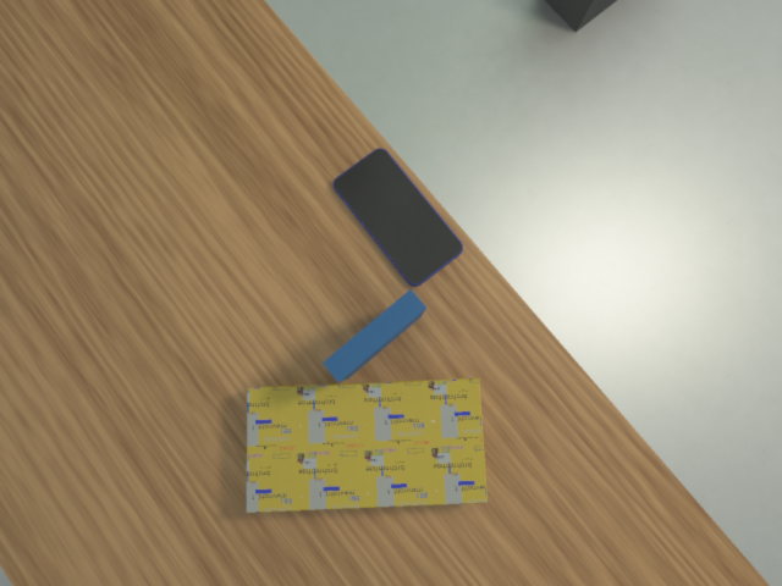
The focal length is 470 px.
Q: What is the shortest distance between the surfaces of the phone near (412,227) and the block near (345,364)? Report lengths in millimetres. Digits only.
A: 18
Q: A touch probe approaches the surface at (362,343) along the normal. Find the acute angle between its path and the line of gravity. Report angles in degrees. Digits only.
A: 0
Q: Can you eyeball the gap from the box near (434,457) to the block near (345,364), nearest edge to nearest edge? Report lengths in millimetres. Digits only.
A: 4
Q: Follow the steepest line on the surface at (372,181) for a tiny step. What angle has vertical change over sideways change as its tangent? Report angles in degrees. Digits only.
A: 0
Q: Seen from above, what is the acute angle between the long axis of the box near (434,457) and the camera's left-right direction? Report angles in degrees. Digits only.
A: 2
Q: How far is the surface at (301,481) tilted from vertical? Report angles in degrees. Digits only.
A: 90
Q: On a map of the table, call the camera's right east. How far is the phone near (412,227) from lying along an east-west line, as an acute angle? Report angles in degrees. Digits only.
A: 52
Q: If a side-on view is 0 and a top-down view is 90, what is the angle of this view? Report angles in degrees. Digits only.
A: 81
